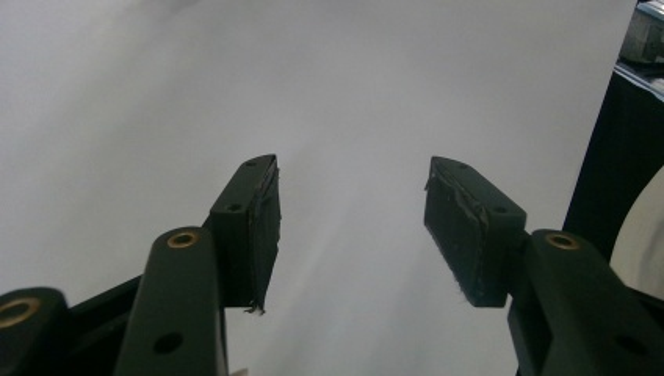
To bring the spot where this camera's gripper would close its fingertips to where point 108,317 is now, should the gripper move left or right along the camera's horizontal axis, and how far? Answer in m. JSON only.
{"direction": "left", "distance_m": 0.050}

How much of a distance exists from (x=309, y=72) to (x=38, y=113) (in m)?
0.16

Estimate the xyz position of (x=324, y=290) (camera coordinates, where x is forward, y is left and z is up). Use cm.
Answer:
(17.7, 0.4, -5.3)

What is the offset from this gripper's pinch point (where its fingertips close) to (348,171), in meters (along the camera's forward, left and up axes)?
(0.094, -0.005, 0.005)

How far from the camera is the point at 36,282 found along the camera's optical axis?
0.16m

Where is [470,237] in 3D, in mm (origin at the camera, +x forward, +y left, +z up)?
(85, -35, -12)

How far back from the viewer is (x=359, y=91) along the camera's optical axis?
0.728ft

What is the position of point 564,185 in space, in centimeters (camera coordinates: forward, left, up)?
(22.0, -15.1, 0.2)

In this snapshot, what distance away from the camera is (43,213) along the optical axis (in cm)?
17.1

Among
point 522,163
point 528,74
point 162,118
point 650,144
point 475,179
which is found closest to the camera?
point 475,179

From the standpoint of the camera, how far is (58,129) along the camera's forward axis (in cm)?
18.6

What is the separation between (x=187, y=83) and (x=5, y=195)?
0.11 m

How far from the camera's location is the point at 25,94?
19.0cm

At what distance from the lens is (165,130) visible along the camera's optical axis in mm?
195

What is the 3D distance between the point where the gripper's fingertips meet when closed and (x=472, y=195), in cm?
3.8

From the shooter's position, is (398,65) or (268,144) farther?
(398,65)

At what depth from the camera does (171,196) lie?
0.18 metres

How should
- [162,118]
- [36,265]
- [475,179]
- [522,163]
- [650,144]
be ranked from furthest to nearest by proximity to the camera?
1. [650,144]
2. [522,163]
3. [162,118]
4. [36,265]
5. [475,179]

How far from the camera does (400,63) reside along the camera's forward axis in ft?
0.77

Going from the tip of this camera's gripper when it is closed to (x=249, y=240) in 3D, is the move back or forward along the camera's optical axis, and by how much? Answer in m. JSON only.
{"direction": "back", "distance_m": 0.030}

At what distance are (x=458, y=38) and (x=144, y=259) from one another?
251 mm

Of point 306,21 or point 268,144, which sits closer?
point 268,144

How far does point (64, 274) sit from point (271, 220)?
5.23 inches

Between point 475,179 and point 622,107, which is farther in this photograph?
point 622,107

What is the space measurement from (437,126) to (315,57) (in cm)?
9.3

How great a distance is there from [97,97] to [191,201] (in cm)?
8.5

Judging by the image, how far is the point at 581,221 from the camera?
288 millimetres
